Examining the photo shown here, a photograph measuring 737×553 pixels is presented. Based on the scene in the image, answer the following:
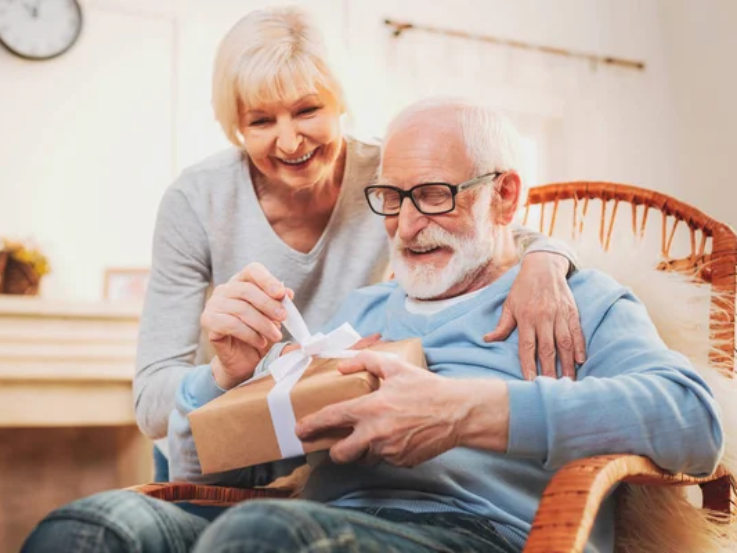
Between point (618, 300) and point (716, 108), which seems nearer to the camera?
point (618, 300)

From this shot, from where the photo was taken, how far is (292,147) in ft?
4.57

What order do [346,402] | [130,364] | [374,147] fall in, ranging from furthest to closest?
[130,364] → [374,147] → [346,402]

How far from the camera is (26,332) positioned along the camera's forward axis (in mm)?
2409

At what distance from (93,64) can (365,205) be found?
5.90 ft

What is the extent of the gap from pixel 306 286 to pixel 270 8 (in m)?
0.52

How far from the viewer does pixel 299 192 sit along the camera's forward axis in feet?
5.16

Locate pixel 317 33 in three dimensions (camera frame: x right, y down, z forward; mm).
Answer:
(-92, -438, 1470)

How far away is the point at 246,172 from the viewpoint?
5.19 feet

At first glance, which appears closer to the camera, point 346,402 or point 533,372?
point 346,402

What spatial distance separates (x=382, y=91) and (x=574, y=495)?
2.80 m

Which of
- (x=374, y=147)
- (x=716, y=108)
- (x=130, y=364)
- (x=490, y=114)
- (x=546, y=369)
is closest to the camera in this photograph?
(x=546, y=369)

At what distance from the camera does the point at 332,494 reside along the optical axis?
3.76 ft

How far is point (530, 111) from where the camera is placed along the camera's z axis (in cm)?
377

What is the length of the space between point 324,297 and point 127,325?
1.17 m

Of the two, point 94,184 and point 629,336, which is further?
point 94,184

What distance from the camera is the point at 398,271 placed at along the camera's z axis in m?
1.28

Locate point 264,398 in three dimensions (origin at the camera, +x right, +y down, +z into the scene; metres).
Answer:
(-0.12, 0.14, 0.95)

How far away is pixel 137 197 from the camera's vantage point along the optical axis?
297 cm

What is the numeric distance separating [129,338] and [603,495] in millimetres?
1965

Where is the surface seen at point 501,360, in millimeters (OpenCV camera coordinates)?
(190, 120, 1166)

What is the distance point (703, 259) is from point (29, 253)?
212 centimetres

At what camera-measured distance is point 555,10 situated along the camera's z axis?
12.7ft
